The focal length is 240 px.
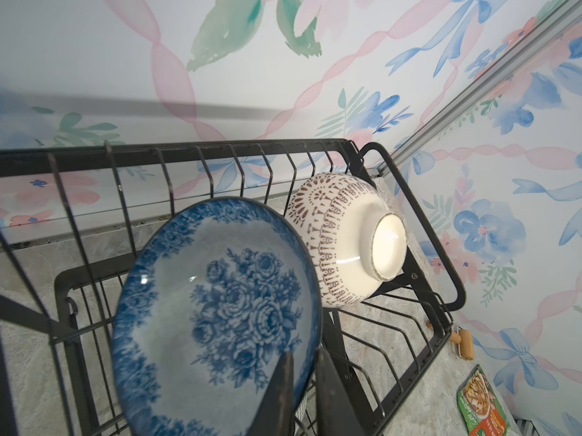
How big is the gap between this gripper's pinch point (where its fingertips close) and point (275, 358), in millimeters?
33

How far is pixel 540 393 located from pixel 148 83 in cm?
96.5

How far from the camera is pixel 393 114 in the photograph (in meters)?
0.51

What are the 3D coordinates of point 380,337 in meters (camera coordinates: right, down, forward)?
(0.181, 0.225, 0.475)

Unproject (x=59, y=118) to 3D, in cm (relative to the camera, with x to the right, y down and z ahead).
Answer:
(-20.9, -8.5, 23.7)

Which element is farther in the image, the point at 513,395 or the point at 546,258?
the point at 513,395

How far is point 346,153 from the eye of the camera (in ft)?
0.84

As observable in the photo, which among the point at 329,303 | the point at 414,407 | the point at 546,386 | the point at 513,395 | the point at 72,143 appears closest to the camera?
the point at 329,303

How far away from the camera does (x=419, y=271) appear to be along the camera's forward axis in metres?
0.23

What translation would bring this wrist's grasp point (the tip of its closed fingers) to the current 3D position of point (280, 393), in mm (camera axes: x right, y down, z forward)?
(-9, -4, -24)

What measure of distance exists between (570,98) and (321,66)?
0.51 m

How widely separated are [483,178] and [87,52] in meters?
0.73

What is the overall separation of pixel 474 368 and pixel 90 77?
0.84 m

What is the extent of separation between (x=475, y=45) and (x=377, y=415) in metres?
0.56

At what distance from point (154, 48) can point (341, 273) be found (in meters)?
0.24

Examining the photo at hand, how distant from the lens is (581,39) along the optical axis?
1.373 ft

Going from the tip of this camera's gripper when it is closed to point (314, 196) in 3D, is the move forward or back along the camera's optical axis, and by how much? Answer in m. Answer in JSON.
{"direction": "forward", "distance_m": 0.093}

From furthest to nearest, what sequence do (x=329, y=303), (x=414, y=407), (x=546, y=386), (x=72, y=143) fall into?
(x=546, y=386), (x=414, y=407), (x=72, y=143), (x=329, y=303)

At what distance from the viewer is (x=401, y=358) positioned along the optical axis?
47.8 centimetres

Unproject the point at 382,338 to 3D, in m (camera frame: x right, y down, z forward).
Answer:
(0.187, 0.227, 0.477)

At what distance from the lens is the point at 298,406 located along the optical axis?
0.10m

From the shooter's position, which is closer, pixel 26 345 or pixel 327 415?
pixel 327 415

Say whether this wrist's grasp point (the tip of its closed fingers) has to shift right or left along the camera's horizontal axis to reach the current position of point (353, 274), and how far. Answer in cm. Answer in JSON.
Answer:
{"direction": "right", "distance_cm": 3.9}

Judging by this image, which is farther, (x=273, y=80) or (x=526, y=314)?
(x=526, y=314)

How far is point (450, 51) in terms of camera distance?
40.3 cm

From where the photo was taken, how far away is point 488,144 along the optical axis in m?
0.55

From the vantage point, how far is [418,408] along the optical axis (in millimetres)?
448
